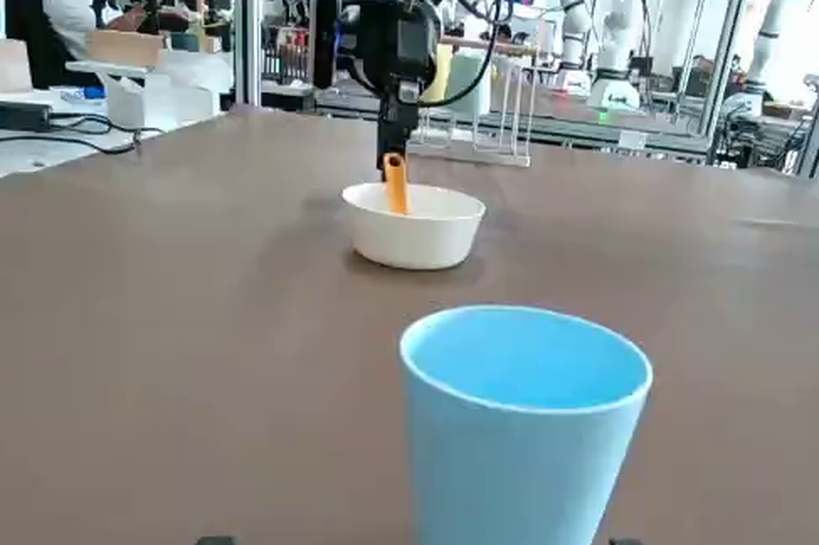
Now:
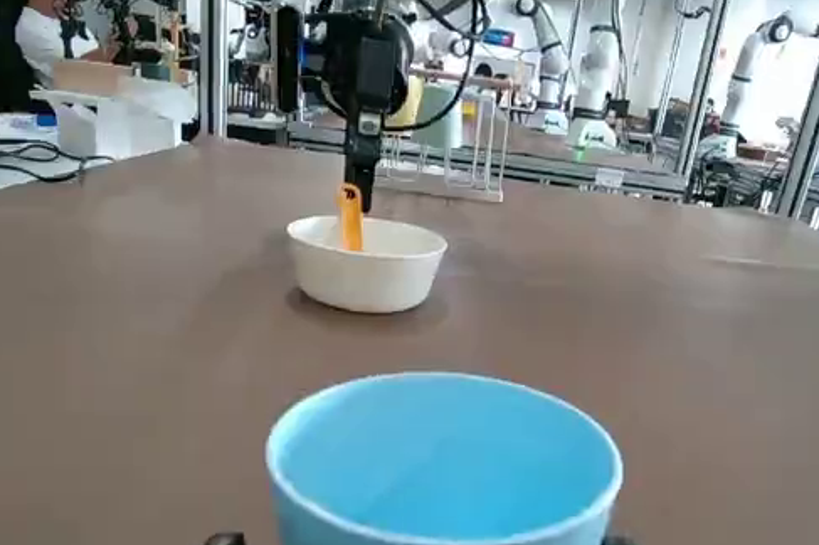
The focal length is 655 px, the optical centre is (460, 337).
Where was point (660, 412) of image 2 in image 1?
[678, 354]
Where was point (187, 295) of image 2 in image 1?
[256, 255]
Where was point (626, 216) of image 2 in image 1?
[648, 178]
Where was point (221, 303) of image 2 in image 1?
[286, 262]
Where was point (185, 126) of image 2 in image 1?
[223, 97]
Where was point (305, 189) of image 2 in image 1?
[336, 155]
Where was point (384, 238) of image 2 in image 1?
[427, 201]
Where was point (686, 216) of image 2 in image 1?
[707, 177]
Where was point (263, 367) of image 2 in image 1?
[332, 316]
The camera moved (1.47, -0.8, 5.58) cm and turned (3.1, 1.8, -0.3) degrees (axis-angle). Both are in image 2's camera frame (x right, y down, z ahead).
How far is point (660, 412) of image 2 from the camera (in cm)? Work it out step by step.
Match in image 1: (678, 354)
Lens distortion: small
With the camera's turn undone = (678, 354) rotated by (-3.1, -1.8, 0.3) degrees = (656, 390)
Parallax in y = 390 - 412 = -22 px
Pixels from centre = 390 - 337 = 53 px
Depth = (focal length * move down - pixels from centre * move ahead) / parallax = (655 * (-0.8) - 53 * 5.58) / (-22) = (-524 - 295.74) / (-22) = -819.74 / (-22) = 37.3 cm
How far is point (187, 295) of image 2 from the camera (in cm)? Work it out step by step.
Match in image 1: (256, 255)
Lens distortion: small
With the camera's turn undone = (256, 255) rotated by (-3.1, -1.8, 0.3) degrees = (235, 289)
Parallax in x = 235 - 187 = 48 px
Pixels from centre = 235 - 460 = -225 px
Depth = (focal length * move right - pixels from centre * move ahead) / parallax = (655 * 1.47 - (-225) * 5.58) / 48 = (962.85 - (-1255.5)) / 48 = 2218.35 / 48 = 46.2 cm
